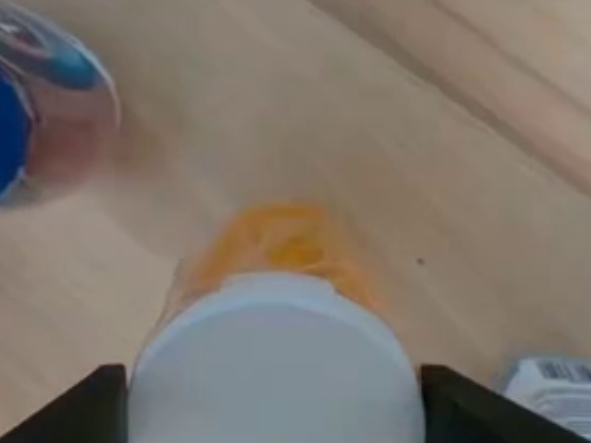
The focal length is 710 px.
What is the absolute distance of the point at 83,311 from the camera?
208 millimetres

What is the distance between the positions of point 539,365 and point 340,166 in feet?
0.236

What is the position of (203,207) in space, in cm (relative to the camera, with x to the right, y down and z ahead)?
(-2.6, -0.4, 19.8)

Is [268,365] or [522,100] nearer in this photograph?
[268,365]

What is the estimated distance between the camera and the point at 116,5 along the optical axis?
7.54 inches

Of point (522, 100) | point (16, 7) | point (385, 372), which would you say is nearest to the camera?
point (385, 372)

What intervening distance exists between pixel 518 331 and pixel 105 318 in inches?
4.60

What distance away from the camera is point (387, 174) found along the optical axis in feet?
0.627

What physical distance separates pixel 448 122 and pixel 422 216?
2.5 cm

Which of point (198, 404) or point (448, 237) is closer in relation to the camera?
point (198, 404)

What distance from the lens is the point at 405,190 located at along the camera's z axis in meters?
0.191

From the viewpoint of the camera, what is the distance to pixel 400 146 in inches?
7.47

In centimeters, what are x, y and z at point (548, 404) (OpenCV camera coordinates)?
(5.6, 4.2, 16.4)

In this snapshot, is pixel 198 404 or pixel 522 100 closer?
pixel 198 404

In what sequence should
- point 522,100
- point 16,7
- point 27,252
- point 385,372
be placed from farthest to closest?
point 522,100 → point 27,252 → point 16,7 → point 385,372

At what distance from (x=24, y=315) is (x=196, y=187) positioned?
0.228ft

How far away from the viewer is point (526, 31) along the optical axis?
1.061ft

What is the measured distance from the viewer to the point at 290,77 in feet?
0.623

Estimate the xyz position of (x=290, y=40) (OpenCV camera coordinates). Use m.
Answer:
(-0.002, -0.047, 0.188)

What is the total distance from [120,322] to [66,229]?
1.27 inches

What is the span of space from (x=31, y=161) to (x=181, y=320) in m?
0.058

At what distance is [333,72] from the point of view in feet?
0.619

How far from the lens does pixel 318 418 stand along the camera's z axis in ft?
0.346
